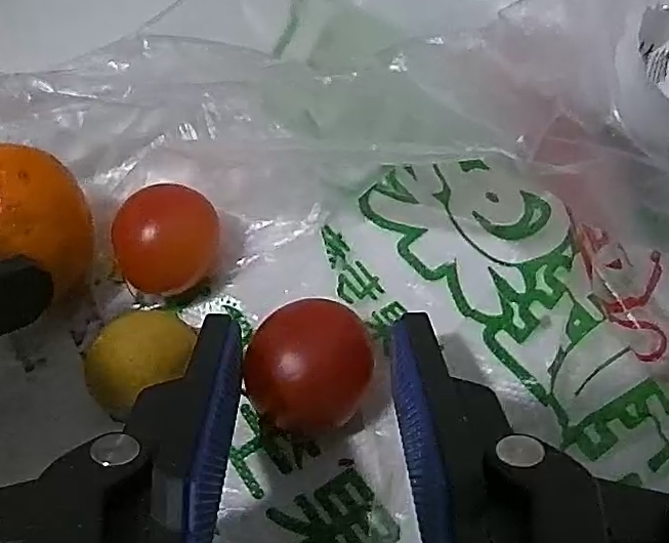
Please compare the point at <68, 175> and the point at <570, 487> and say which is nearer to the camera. Between the point at <570, 487> and the point at <68, 175>, the nearer to the camera turns out to be the point at <570, 487>.
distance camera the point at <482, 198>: As far as I can tell, the point at <482, 198> is 15.4 cm from the camera.
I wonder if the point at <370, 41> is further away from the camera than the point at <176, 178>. Nope
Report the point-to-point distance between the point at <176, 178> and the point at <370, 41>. Measured in 3D, the distance from the point at <176, 178> to the point at <370, 41> is 6.7 cm.
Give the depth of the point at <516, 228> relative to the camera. The distance from the camera to the point at <516, 228> is 14.9 cm.
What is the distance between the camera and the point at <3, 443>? The depth at the point at <3, 443> is 14.8 cm.
